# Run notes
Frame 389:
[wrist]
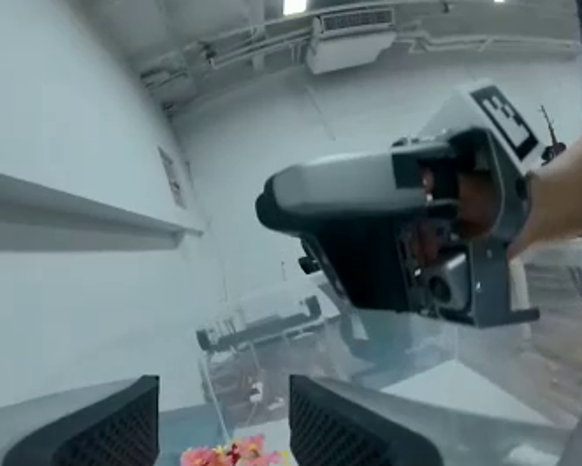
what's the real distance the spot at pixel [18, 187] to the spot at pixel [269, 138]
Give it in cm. Approximately 280 centimetres.
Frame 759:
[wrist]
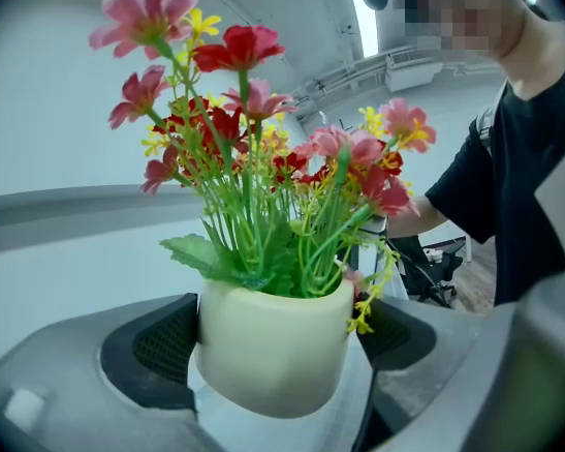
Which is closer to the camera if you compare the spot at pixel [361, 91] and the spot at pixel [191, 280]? Going with the spot at pixel [191, 280].
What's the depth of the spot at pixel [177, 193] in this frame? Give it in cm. Depth: 77 centimetres.
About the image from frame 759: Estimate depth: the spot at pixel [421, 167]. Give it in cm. Depth: 201 centimetres.
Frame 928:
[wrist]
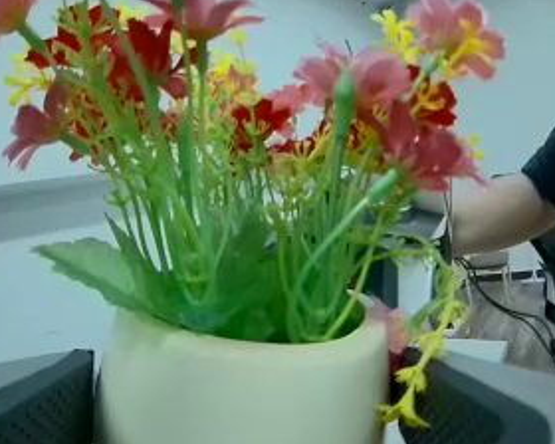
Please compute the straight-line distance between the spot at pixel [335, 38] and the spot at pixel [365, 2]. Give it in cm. Just about 113 centimetres.
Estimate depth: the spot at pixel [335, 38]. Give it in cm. About 203 centimetres from the camera.
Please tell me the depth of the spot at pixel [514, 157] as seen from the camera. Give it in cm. Roughly 239 centimetres from the viewpoint.
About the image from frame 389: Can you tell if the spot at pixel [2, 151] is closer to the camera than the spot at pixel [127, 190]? Yes.
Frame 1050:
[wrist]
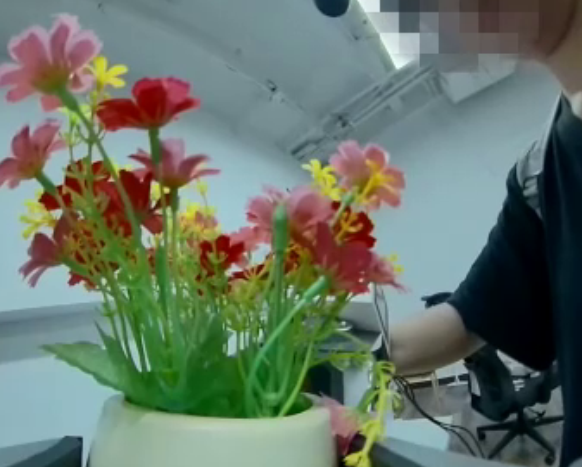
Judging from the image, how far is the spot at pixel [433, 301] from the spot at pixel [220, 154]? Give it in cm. roughly 175 centimetres
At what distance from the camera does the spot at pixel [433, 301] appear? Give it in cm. The spot at pixel [433, 301] sits about 148 centimetres away.
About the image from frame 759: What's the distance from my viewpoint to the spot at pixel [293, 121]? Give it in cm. That's 251 centimetres.
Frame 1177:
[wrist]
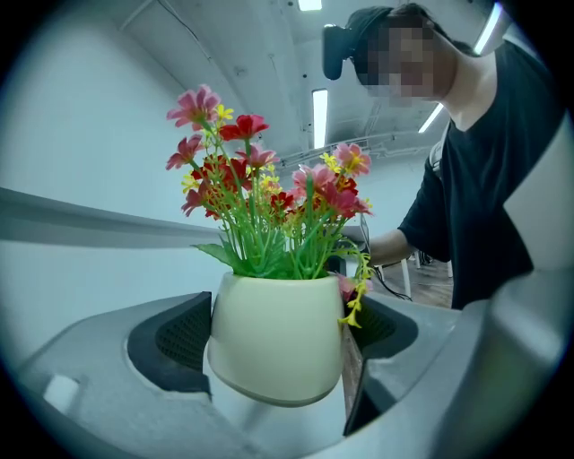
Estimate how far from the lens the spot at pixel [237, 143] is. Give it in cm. 212 centimetres or so.
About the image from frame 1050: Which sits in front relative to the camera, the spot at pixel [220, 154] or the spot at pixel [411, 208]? The spot at pixel [220, 154] is nearer the lens.
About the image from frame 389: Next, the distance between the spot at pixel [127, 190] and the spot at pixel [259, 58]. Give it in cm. Straight line: 249 centimetres.
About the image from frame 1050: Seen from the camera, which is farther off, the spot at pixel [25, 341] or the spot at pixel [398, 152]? I'd go with the spot at pixel [398, 152].
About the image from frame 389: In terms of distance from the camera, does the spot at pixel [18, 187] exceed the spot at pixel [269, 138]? No.
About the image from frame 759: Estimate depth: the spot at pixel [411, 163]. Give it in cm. Approximately 209 centimetres.
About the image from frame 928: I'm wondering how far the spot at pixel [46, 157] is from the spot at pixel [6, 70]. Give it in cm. Around 37 centimetres.
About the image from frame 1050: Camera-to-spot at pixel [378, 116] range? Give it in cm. Somewhere near 344 centimetres.
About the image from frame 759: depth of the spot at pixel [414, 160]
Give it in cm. Somewhere near 205 centimetres.
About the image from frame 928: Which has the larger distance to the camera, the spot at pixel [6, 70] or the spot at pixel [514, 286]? The spot at pixel [514, 286], I'd say.
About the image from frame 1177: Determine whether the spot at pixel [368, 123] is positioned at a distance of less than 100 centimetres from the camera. No.
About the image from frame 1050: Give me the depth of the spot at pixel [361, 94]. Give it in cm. Roughly 267 centimetres from the viewpoint.
